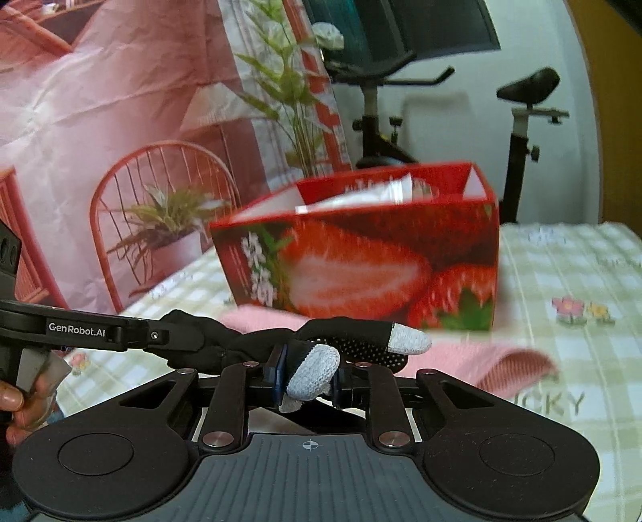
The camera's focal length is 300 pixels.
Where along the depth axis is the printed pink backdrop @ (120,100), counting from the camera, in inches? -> That's 20.3 inches.
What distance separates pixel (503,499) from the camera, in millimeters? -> 32 millimeters or so.
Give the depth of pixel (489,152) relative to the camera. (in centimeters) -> Pixel (489,152) sits about 100.3 centimeters away.
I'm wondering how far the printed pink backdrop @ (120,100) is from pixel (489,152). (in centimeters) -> About 130.6 centimeters.
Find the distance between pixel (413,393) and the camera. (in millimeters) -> Approximately 84 millimeters.
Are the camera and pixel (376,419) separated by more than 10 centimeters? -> no
